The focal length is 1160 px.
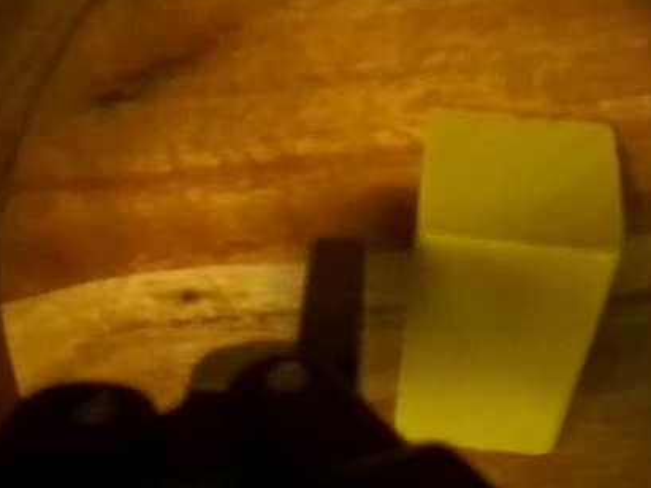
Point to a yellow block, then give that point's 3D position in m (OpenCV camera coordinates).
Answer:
[510, 325], at (0.028, 0.012, 0.177)

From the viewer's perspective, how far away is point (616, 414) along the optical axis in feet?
0.668

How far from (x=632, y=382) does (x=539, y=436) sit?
19mm

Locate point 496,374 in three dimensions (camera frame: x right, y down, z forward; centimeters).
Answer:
(2.8, 2.1, 18.7)

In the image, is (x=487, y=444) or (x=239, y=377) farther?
(x=487, y=444)

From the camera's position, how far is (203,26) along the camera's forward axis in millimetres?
171

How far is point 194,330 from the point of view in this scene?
201 mm

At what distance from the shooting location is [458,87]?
0.577ft

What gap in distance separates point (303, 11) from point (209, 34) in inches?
0.56

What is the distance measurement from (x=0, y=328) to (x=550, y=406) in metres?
0.092

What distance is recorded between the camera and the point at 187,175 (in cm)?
18.5

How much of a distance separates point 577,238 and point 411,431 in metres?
0.058

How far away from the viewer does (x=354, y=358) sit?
0.434 feet

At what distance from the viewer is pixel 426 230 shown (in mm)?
163

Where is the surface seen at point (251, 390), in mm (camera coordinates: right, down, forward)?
(-7, 15, 120)

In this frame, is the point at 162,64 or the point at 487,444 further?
the point at 487,444

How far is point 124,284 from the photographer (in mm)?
196
